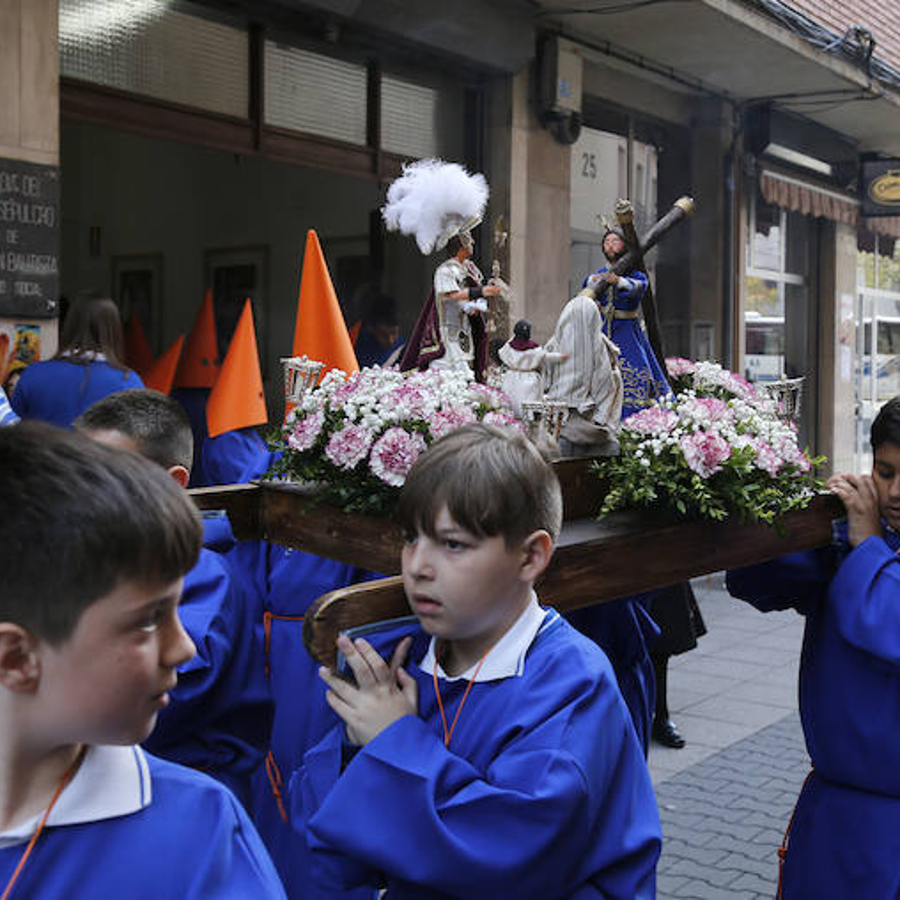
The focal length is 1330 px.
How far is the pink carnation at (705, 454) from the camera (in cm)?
291.8
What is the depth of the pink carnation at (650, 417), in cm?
310.1
